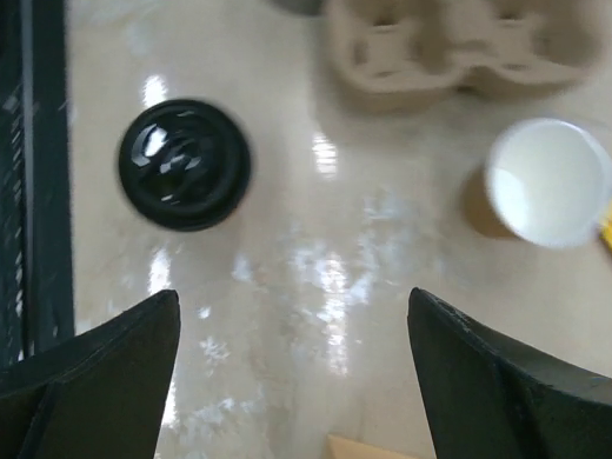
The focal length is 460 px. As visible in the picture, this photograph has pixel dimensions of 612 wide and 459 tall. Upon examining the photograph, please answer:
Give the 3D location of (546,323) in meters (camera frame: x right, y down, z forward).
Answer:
(0.209, 0.082, 0.401)

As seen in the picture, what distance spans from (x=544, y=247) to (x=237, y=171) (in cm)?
28.3

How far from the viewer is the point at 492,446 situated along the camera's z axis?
8.5 centimetres

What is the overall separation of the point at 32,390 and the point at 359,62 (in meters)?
0.358

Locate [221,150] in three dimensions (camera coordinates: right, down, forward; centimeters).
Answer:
(-5.3, -5.0, 29.2)

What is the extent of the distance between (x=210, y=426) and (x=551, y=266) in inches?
12.74

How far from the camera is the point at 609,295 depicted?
40.7 centimetres

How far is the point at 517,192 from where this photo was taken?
33.3 cm

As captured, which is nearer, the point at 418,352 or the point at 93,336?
the point at 93,336

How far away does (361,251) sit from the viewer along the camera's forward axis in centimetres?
39.8

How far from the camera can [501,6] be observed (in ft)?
1.270

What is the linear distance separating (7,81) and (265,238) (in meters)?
0.257

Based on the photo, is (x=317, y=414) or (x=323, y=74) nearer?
(x=317, y=414)

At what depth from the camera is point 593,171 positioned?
1.073 feet

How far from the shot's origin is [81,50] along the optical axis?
1.312 feet

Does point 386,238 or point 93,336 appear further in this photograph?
point 386,238

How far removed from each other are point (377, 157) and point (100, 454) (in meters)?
0.352

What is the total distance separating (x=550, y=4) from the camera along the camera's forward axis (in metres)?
0.385

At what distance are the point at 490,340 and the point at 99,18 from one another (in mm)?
430

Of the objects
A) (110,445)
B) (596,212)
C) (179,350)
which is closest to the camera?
(110,445)

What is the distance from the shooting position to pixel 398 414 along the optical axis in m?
0.385

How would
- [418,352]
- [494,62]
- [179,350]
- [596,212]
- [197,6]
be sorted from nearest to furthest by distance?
[418,352]
[596,212]
[494,62]
[179,350]
[197,6]

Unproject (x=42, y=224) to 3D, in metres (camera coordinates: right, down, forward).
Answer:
(-0.223, -0.004, 0.385)
